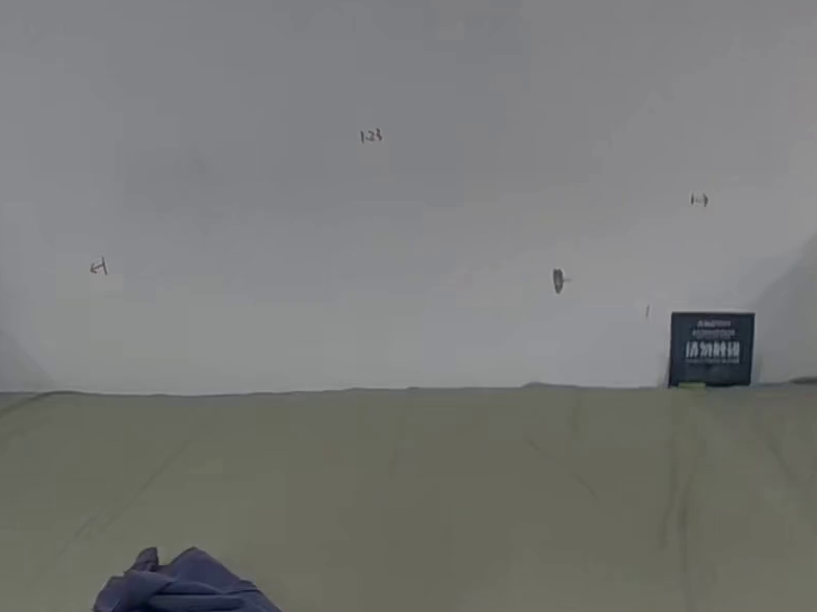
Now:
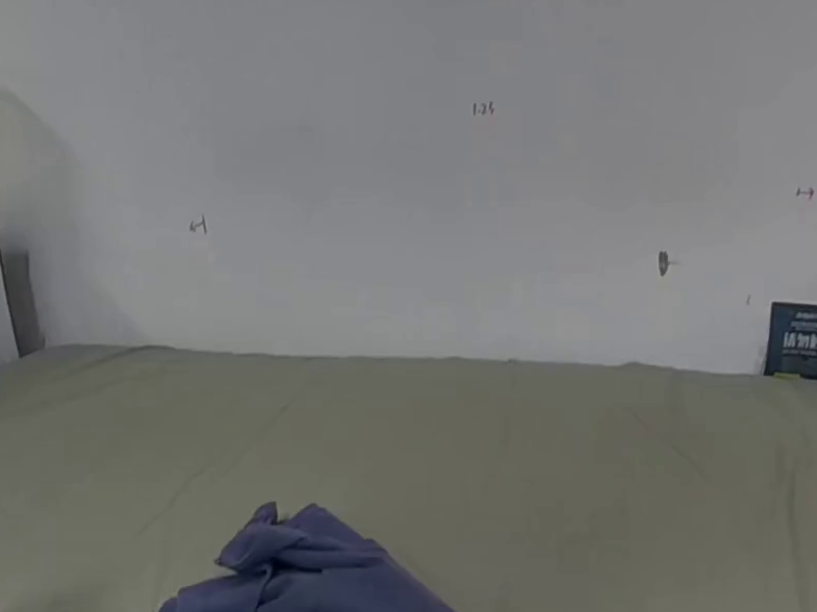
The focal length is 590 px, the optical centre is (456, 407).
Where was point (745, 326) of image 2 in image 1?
[646, 338]
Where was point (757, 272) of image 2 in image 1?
[654, 281]
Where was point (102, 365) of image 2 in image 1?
[8, 413]
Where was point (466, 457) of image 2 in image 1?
[353, 490]
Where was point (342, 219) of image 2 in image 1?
[237, 254]
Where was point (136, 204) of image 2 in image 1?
[38, 247]
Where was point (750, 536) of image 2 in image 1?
[638, 553]
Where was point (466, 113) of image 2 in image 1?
[355, 142]
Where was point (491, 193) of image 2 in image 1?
[382, 220]
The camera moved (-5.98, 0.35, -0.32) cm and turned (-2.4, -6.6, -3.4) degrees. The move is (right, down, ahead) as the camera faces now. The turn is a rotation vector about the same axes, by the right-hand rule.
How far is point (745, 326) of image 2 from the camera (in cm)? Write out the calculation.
In image 1: (646, 338)
Lens distortion: too large to triangulate
Depth ≈ 104.8 cm
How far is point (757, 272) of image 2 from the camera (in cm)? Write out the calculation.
In image 1: (654, 281)
Lens distortion: too large to triangulate
Depth ≈ 100.8 cm
